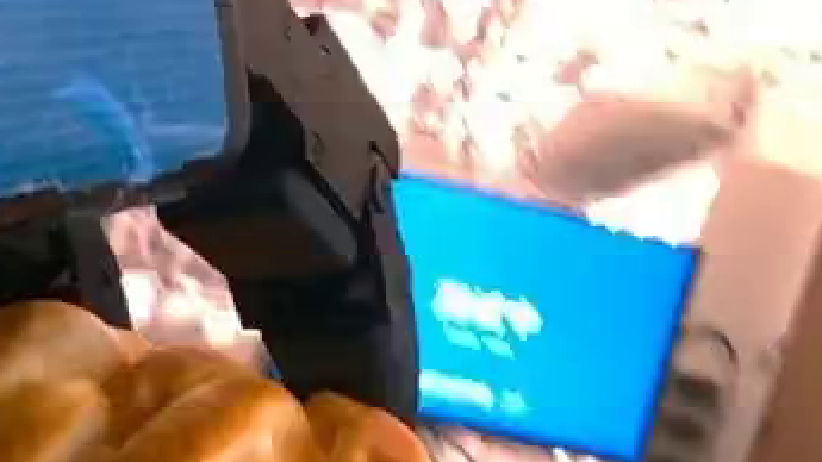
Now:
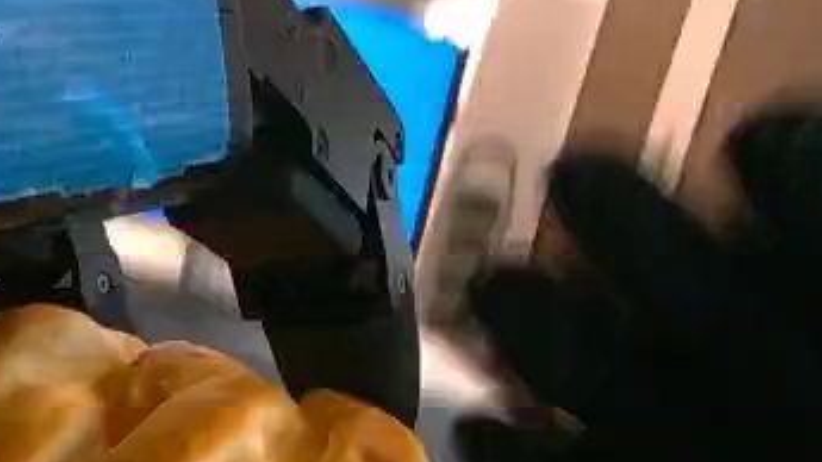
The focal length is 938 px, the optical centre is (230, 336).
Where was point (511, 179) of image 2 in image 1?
[732, 364]
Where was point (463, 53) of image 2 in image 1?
[695, 253]
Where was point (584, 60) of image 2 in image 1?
[810, 246]
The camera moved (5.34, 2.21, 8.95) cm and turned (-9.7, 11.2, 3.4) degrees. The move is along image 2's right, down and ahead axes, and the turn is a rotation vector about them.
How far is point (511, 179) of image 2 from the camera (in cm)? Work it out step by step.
Same point in image 1: (732, 364)
Lens distortion: small
Without the rotation = (732, 364) rotated by (9.7, -11.2, -3.4) degrees = (516, 185)
Shift in y = 185 - 179 = 6 px, too small to triangulate
Depth ≈ 452.8 cm
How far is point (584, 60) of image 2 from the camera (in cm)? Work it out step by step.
Same point in image 1: (810, 246)
Lens distortion: small
Without the rotation = (810, 246) rotated by (9.7, -11.2, -3.4) degrees = (585, 70)
Shift in y = 70 - 60 = 10 px
Pixels from centre = 70 - 336 = -266 px
Depth = (focal length · move down - pixels from centre · move ahead) / shift = (938 · 2.21 - (-266) · 8.95) / 10 = (2072.98 - (-2380.7)) / 10 = 4453.68 / 10 = 445.4 cm
